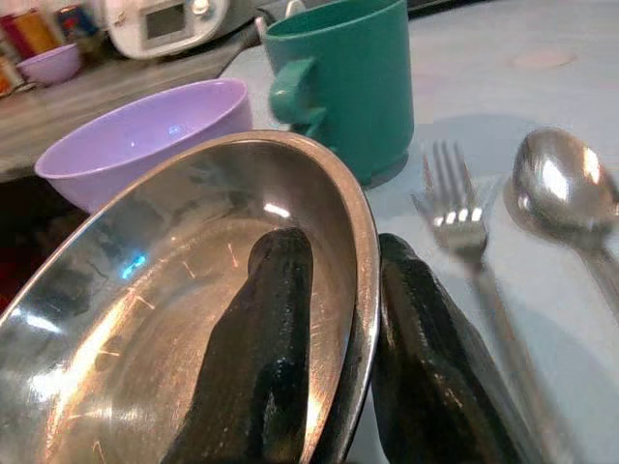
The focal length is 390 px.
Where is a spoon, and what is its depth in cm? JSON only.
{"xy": [566, 195], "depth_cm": 15.8}
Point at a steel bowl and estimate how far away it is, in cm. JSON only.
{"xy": [103, 333], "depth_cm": 16.9}
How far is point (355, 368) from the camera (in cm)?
6.7
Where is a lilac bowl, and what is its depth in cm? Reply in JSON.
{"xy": [106, 154], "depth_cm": 28.3}
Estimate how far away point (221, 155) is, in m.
0.158
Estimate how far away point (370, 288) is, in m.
0.076
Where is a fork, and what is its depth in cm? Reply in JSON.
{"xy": [455, 215], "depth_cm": 18.4}
